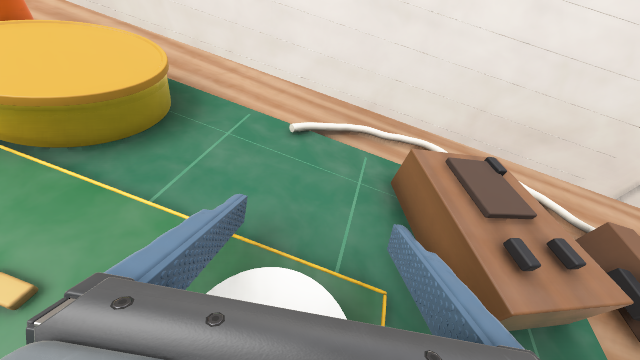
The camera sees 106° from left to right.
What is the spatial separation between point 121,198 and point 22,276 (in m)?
0.074

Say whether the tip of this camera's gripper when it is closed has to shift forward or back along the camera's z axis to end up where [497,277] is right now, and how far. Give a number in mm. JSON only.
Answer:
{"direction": "back", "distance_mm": 22}

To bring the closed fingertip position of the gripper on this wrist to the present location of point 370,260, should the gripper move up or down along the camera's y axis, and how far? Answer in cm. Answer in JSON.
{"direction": "down", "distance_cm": 4.2}

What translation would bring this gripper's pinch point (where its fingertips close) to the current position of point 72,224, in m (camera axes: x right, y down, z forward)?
(-0.190, -0.002, -0.018)

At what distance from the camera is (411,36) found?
1346 millimetres

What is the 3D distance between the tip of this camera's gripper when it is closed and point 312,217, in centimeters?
5.3

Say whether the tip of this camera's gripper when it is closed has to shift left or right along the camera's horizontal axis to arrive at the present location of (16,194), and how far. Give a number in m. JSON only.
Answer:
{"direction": "left", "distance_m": 0.241}

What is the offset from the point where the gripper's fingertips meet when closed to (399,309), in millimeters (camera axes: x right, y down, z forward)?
(70, 76, 5)

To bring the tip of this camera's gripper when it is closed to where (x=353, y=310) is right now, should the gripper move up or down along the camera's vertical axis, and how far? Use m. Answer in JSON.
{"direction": "down", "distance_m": 0.066}

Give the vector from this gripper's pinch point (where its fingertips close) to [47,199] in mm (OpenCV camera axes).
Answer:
(-219, -21, -9)

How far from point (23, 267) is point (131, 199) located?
73 millimetres

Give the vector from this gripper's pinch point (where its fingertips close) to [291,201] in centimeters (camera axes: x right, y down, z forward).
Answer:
(-3.0, -1.3, 6.1)

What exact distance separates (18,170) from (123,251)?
0.425 ft

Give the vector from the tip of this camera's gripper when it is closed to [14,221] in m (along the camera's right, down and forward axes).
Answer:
(-0.225, -0.006, -0.026)

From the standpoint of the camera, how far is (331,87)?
1655 mm

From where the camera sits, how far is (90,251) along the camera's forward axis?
0.581 feet

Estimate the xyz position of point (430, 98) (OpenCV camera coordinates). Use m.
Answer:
(0.692, -0.511, 1.521)

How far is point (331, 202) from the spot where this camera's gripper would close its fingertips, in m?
0.076

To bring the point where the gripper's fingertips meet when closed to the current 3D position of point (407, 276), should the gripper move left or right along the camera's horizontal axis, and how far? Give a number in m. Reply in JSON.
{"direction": "right", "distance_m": 0.058}

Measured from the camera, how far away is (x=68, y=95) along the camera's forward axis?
215mm
